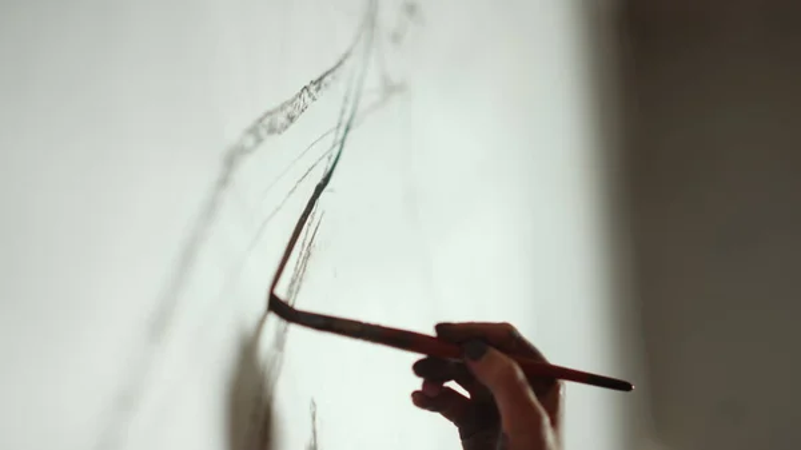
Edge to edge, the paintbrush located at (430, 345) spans 9 millimeters.
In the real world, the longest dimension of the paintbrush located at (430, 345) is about 200 millimeters.
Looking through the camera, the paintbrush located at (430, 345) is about 508 millimeters away.
